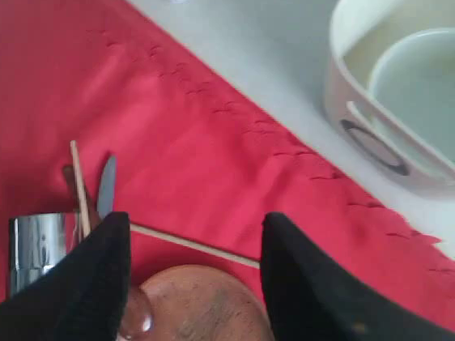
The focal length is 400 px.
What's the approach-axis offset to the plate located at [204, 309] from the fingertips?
about 178 millimeters

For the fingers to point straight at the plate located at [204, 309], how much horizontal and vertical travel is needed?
right by 11 millimeters, then down by 202 millimeters

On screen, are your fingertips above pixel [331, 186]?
no

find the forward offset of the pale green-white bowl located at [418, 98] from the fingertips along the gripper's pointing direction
about 255 millimeters

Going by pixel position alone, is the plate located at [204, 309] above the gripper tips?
no

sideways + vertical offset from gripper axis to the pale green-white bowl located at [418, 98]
right by 211 millimeters, then down by 30 millimeters

